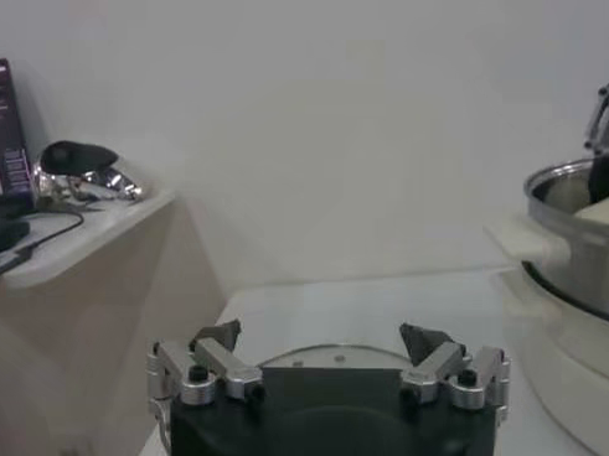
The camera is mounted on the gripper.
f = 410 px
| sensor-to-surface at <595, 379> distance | 33.3 cm. |
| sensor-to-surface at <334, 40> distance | 62.3 cm. |
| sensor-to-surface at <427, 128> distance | 64.6 cm. |
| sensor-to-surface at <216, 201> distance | 73.6 cm. |
